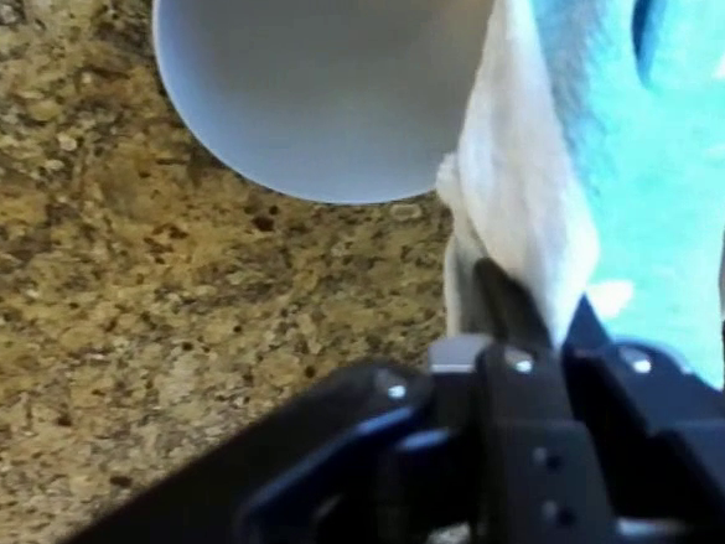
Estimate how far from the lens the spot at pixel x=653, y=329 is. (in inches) 6.2 in
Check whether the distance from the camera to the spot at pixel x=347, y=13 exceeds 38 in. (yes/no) No
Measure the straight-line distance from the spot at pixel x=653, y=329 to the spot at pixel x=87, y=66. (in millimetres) 330 mm
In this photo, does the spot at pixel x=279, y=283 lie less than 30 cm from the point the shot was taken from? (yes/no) No
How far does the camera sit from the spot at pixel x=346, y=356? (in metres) 0.585 m
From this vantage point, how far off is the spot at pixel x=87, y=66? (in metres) 0.416 m
